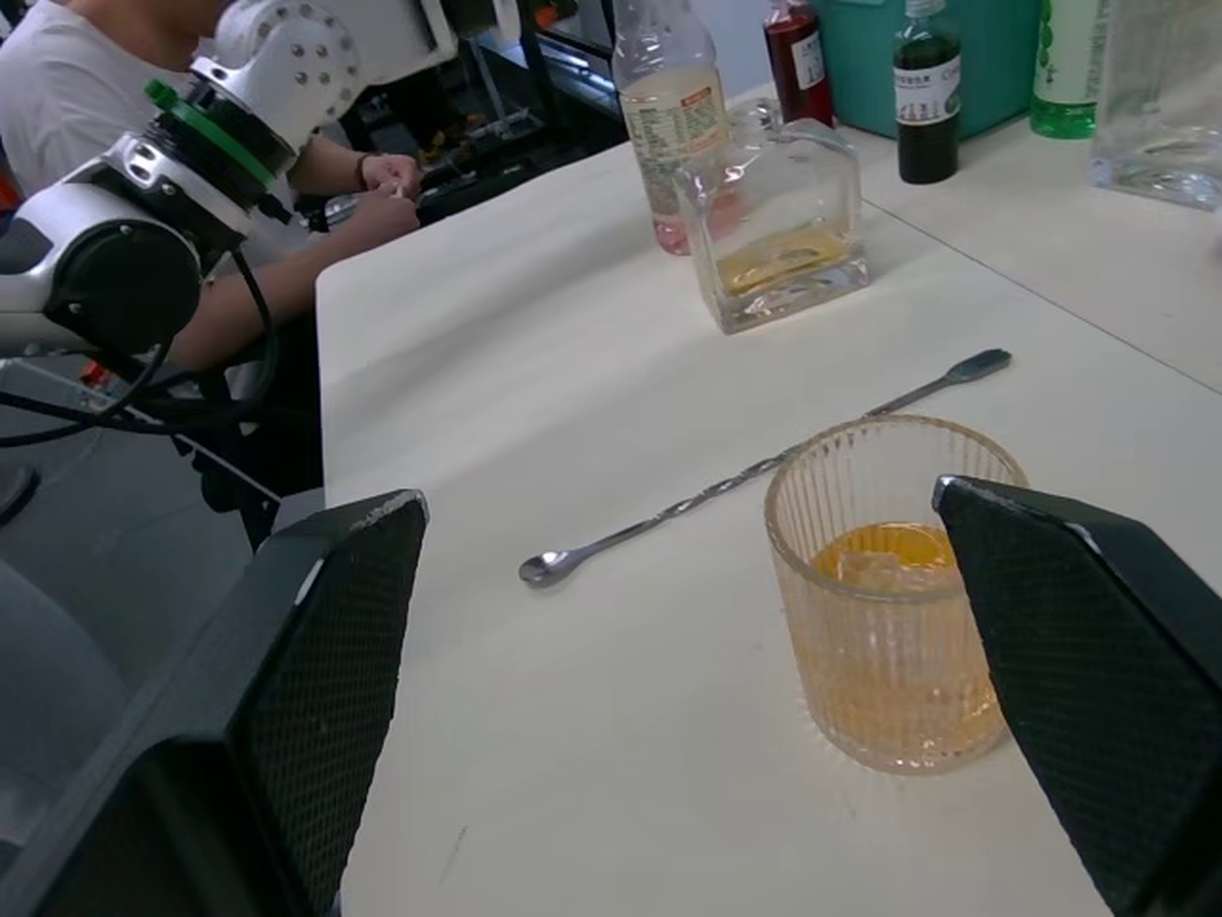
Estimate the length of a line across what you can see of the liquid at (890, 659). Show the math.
Actual size ≈ 7.6 cm
Edge pixels: (854, 529), (922, 772)
Apparent size = √((922 − 854)² + (772 − 529)²) = 252 px
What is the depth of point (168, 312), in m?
0.350
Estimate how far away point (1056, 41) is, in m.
0.455
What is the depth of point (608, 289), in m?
0.502
